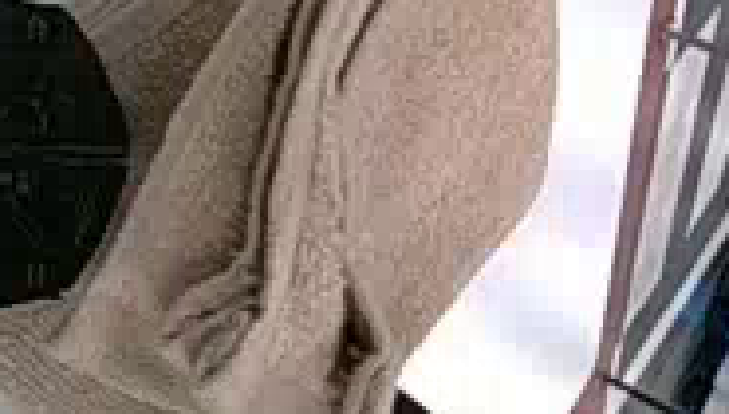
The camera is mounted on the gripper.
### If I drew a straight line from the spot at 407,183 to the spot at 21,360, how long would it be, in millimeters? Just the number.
121

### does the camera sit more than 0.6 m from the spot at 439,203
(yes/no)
No.

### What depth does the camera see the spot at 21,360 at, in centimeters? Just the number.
24

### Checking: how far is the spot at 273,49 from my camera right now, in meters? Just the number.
0.20

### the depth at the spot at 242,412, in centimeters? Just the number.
22

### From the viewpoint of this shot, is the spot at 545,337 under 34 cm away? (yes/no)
No.

